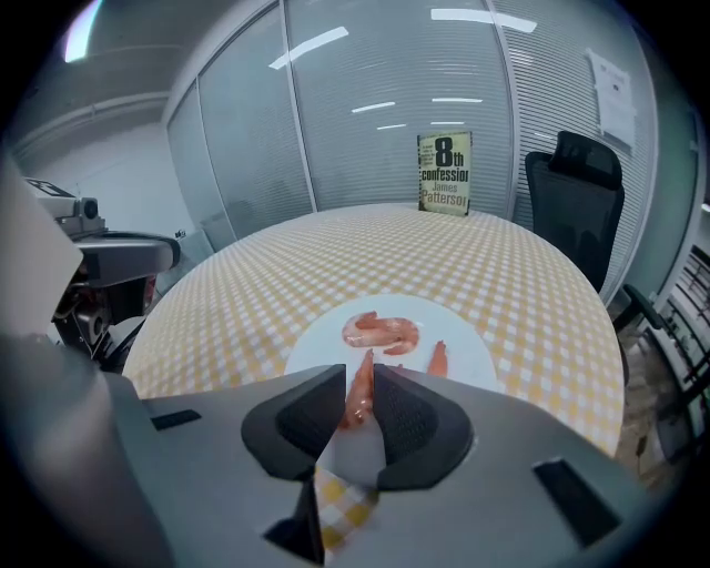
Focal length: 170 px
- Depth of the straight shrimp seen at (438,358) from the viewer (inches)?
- 4.3 inches
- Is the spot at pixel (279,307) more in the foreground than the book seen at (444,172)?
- Yes
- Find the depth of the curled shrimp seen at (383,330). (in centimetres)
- 14.0 centimetres
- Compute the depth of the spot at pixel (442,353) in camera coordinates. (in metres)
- 0.113 metres
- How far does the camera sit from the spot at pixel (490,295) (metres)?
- 0.161 metres
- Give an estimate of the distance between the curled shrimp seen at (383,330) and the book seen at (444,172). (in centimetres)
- 51.5 centimetres
